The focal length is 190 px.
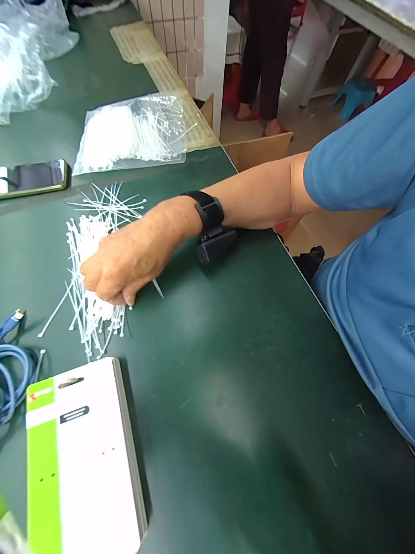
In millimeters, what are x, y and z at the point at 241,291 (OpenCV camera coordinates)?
(54, 23, 301)

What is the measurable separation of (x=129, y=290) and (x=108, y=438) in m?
0.172

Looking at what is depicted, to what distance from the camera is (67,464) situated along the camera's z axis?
0.201 meters

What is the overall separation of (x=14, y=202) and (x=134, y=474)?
0.476 meters

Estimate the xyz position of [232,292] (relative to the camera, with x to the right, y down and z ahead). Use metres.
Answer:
(0.039, 0.024, 0.300)

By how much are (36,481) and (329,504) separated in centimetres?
31.6

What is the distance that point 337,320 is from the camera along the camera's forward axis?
10.88 inches

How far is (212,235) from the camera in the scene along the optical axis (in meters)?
0.277

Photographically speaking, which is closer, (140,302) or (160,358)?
(160,358)

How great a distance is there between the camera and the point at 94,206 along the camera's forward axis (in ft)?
1.145

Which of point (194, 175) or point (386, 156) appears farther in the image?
point (194, 175)

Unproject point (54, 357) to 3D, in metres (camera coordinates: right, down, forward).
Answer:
(-0.208, 0.109, 0.259)

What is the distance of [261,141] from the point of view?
857 millimetres

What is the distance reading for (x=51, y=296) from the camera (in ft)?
0.964

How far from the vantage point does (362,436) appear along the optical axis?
0.765ft

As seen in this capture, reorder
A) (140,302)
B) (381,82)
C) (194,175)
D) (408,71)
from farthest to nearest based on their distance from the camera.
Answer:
(381,82) → (408,71) → (194,175) → (140,302)

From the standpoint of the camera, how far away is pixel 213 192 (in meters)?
0.264

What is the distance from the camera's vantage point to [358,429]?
235mm

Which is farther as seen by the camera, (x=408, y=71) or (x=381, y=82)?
(x=381, y=82)

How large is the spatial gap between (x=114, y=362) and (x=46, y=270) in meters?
0.194

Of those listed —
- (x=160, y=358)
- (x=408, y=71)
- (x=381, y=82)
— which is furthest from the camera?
(x=381, y=82)

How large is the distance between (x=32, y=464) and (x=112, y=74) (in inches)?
33.93

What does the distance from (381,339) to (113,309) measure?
338 millimetres
